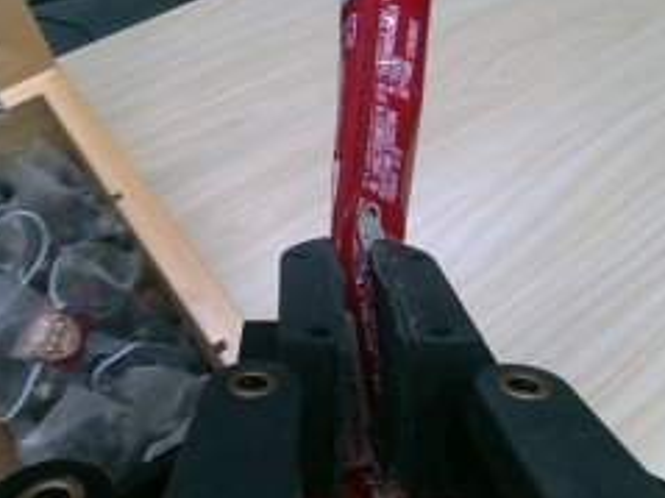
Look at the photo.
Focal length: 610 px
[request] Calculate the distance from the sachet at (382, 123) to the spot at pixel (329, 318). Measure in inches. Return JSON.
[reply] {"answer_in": 1.6}
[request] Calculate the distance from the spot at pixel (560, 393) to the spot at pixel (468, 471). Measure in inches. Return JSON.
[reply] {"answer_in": 0.6}
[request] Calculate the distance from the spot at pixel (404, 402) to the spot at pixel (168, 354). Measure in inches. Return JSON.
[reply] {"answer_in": 5.2}
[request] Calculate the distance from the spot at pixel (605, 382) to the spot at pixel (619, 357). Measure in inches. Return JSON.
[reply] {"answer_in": 0.5}
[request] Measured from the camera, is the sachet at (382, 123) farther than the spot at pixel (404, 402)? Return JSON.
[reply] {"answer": true}
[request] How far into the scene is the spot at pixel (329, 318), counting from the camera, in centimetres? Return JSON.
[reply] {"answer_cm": 8.5}
